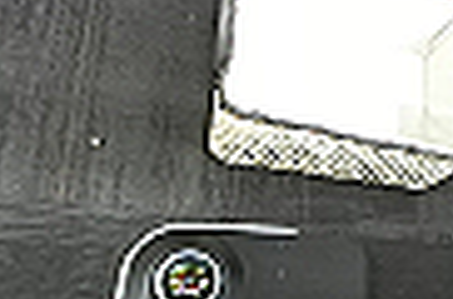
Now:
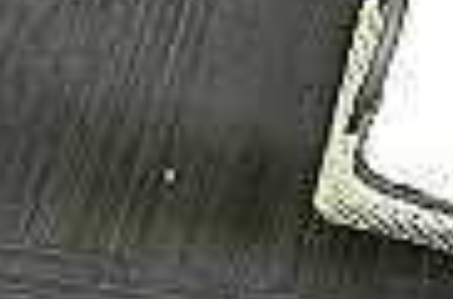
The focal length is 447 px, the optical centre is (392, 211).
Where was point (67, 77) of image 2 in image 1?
[3, 78]
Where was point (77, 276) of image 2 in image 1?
[36, 218]
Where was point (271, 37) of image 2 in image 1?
[159, 34]
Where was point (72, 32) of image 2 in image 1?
[1, 45]
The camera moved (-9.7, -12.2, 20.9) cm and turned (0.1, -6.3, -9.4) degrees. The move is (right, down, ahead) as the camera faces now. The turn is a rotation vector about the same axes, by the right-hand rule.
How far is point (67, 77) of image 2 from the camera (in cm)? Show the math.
In image 1: (3, 78)
Lens distortion: small
With the camera's turn undone = (3, 78) rotated by (-0.1, 6.3, 9.4) degrees = (106, 36)
Shift in y = 36 - 77 = -41 px
Pixels from centre = 36 - 211 = -175 px
Depth = (focal length * move down - pixels from centre * move ahead) / shift = (447 * (-12.2) - (-175) * 20.9) / (-41) = (-5453.4 - (-3657.5)) / (-41) = -1795.9 / (-41) = 43.8 cm
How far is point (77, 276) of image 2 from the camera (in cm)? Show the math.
In image 1: (36, 218)
Lens distortion: small
With the camera's turn undone = (36, 218) rotated by (-0.1, 6.3, 9.4) degrees = (113, 168)
Shift in y = 168 - 276 = -108 px
Pixels from centre = 168 - 211 = -43 px
Depth = (focal length * move down - pixels from centre * move ahead) / shift = (447 * (-12.2) - (-43) * 20.9) / (-108) = (-5453.4 - (-898.7)) / (-108) = -4554.7 / (-108) = 42.2 cm
